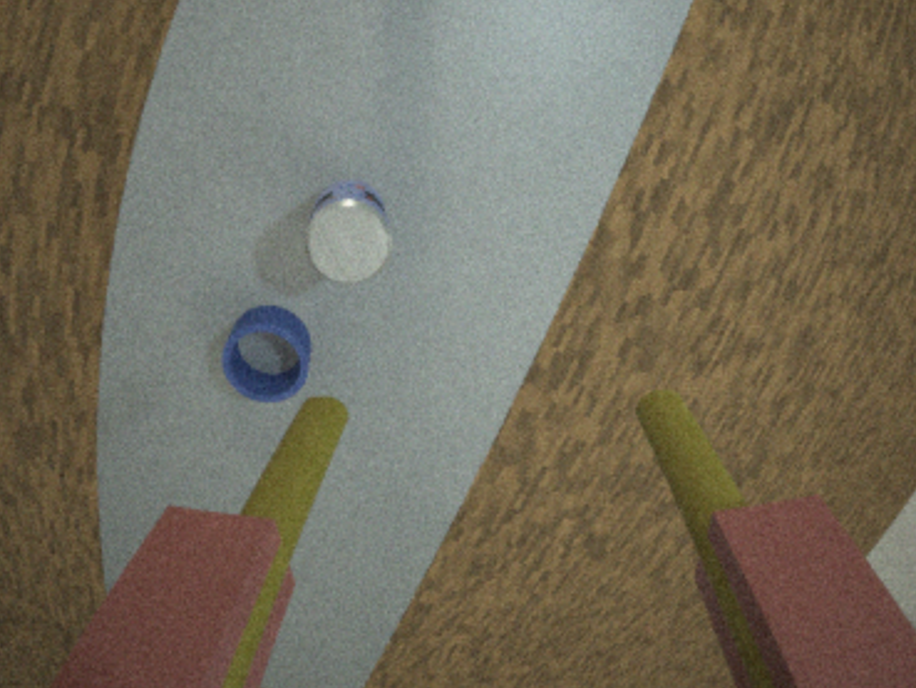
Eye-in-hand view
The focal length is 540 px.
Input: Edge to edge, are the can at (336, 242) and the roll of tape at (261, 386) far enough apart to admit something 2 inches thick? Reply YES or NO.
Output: YES
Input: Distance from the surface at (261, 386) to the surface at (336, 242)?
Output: ~9 inches
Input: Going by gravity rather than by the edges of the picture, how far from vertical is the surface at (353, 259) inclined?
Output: ~90°
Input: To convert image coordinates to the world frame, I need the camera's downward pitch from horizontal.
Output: ~61°
